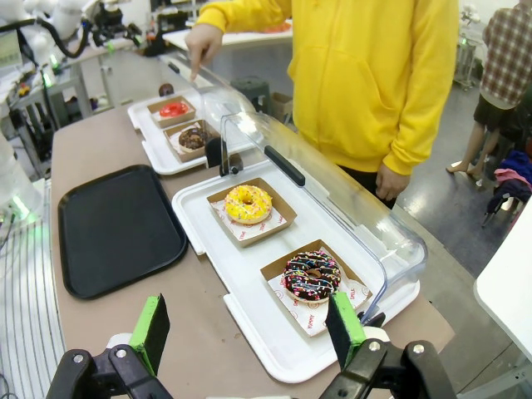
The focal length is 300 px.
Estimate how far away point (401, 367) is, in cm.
8.0
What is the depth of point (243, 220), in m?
0.574
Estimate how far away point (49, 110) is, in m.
1.622
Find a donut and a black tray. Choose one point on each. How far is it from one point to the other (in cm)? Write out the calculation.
Donut: at (311, 274), depth: about 46.5 cm
Black tray: at (120, 230), depth: about 57.9 cm
Difference across the image: about 38.0 cm
Depth difference = 57.9 - 46.5 = 11.4 cm
Total distance = sqrt(difference across the image^2 + depth difference^2) = sqrt(38.0^2 + 11.4^2) = 39.7 cm
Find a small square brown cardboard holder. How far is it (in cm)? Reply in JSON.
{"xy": [279, 204], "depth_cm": 60.5}
